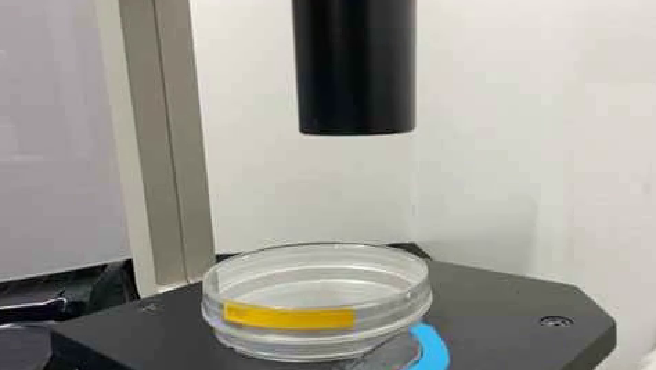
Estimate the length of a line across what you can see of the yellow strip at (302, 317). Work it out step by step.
Real size ~ 4.7 cm
Opposite edges: (222, 314), (354, 320)
Apparent size = sqrt((354 - 222)**2 + (320 - 314)**2) = 132 px
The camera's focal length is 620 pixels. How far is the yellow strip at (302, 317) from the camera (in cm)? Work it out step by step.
Depth = focal length * real size / apparent size = 620 * 4.7 / 132 = 22.1 cm
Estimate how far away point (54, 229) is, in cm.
38.8
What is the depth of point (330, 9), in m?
0.207
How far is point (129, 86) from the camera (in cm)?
29.5
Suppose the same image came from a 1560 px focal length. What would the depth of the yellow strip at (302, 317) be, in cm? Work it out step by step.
Depth = focal length * real size / apparent size = 1560 * 4.7 / 132 = 55.5 cm
